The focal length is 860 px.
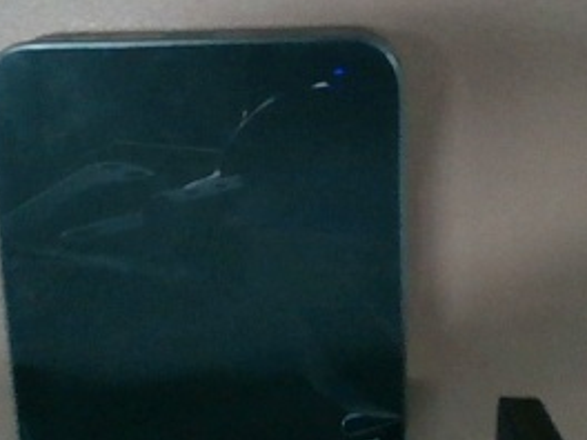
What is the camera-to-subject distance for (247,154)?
0.480 feet

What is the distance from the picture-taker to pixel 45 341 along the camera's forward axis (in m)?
0.159

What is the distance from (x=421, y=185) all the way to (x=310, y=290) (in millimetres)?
29

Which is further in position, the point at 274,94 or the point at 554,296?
the point at 554,296

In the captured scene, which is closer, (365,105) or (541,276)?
(365,105)

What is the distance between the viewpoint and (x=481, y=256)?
0.163m

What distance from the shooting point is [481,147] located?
158 millimetres

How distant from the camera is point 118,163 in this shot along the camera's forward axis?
149mm

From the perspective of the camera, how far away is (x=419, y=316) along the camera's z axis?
0.551 ft

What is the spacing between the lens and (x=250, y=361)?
15.7cm

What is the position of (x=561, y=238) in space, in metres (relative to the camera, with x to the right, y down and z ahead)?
(0.050, 0.003, 0.161)

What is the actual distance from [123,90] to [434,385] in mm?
82

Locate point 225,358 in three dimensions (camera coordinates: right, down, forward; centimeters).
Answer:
(-1.2, 2.4, 15.7)

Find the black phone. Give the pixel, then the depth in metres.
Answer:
[196,258], 0.152 metres

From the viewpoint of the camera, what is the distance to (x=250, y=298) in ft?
0.504

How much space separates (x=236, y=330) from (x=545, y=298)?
58 millimetres

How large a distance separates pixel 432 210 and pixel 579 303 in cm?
3.3
